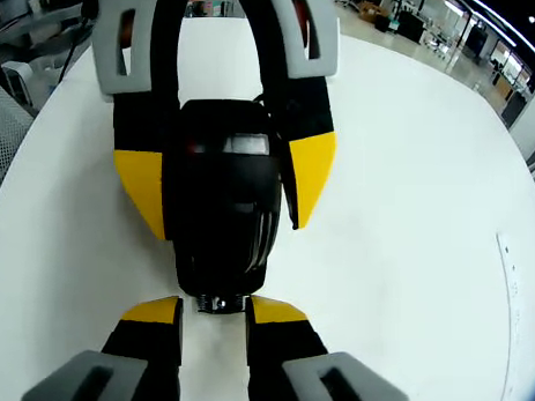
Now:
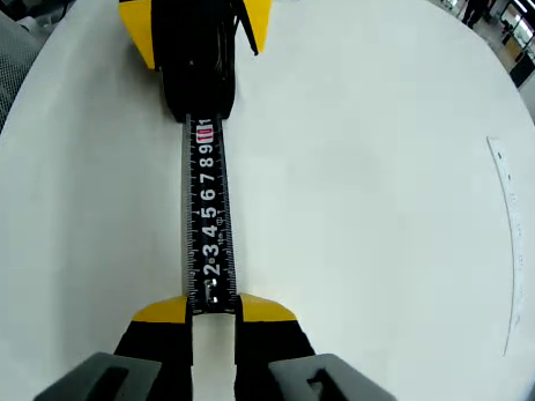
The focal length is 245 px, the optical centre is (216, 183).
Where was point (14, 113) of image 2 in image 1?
out of view
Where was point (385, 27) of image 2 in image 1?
[409, 121]
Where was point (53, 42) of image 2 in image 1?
[46, 115]
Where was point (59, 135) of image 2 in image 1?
[50, 262]
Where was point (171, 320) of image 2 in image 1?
on the gripper
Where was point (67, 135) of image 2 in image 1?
[59, 266]
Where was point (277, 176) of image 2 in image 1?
hidden
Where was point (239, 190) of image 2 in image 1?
hidden
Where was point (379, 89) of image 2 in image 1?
[407, 216]
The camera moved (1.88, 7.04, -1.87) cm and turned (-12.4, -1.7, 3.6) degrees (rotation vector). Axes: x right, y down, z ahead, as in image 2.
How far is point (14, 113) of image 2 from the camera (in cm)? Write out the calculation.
Match in image 1: out of view, so can't triangulate
Estimated depth ≈ 18.0 cm
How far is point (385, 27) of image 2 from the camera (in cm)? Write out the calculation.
Match in image 1: (409, 121)
Lens distortion: too large to triangulate
Estimated depth ≈ 22.4 cm
